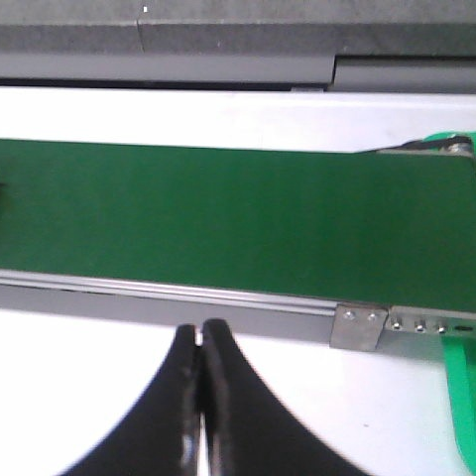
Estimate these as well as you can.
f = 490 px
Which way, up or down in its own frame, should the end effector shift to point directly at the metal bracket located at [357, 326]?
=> Down
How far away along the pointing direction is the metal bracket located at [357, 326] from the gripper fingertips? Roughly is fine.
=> About 21 cm
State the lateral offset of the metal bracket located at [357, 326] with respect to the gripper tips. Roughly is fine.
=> 11 cm right
